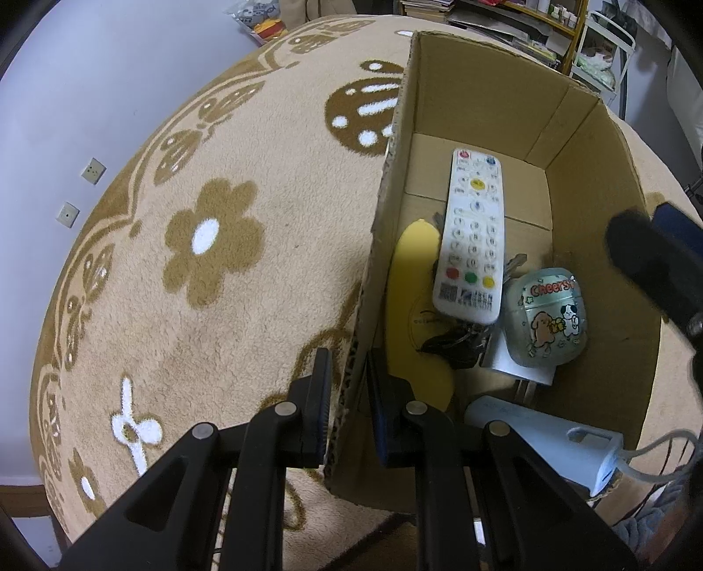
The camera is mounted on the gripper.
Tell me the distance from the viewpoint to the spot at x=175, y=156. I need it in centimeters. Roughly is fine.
About 27 centimeters
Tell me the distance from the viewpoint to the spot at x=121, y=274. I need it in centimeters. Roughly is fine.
About 22 centimeters
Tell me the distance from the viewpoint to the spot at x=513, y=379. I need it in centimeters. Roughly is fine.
About 16 centimeters
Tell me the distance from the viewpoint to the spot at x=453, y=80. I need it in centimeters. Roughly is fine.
About 14 centimeters
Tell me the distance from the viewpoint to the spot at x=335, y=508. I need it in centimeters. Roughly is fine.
About 15 centimeters
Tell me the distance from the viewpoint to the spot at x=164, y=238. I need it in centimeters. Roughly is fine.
About 23 centimeters
